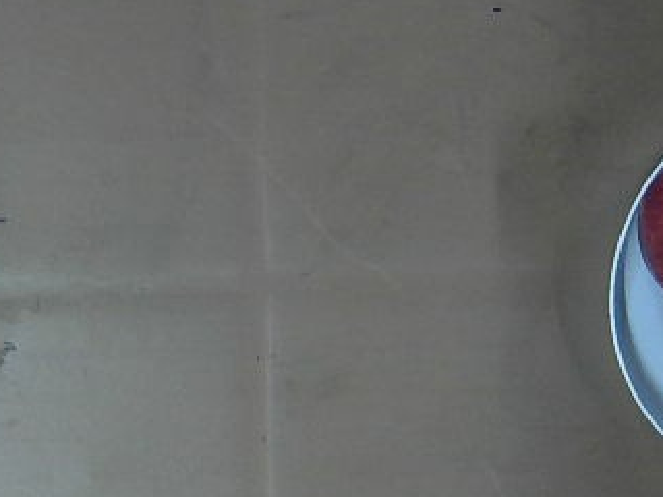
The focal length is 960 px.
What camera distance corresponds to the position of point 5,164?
414 millimetres

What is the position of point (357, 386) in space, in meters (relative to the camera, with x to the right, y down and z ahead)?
(0.012, 0.063, 0.440)

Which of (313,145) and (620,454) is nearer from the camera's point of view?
(313,145)

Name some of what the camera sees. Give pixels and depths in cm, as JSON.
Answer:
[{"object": "plate", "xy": [651, 357], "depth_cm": 44.3}]

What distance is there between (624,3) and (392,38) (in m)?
0.10

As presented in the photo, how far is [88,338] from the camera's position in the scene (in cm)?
42.6

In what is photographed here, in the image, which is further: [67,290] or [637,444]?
[637,444]

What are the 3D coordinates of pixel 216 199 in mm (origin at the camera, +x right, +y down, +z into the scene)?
(-51, -22, 425)

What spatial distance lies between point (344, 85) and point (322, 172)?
0.129 ft

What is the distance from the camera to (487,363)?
0.44 m

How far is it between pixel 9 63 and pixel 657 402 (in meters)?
0.33

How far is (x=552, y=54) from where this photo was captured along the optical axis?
43.1 centimetres

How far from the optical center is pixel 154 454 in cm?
43.5

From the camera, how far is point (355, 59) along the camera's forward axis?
0.42m

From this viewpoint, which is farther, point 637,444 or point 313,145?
point 637,444

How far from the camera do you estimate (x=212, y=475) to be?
17.25 inches

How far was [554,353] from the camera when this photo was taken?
44.6 cm

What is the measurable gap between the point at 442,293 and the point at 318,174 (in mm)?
78
